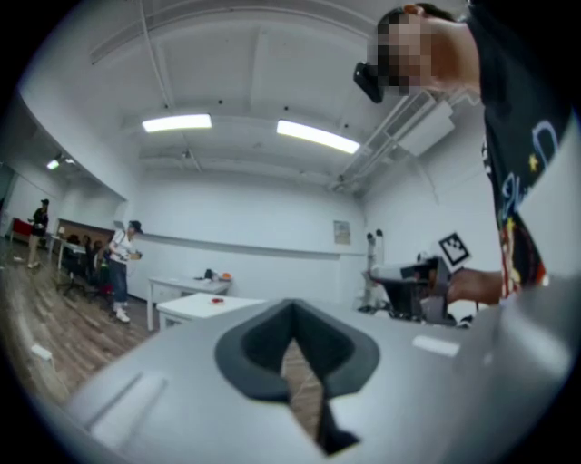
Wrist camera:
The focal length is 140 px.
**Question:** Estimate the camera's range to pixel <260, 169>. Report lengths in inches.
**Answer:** about 111.2 in

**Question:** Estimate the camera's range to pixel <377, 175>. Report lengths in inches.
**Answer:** about 111.5 in

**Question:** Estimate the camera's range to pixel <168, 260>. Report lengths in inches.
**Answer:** about 87.4 in

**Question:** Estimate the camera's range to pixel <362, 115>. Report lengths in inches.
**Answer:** about 67.6 in

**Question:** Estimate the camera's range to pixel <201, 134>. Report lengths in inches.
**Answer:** about 81.1 in

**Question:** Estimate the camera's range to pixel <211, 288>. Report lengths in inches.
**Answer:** about 59.6 in

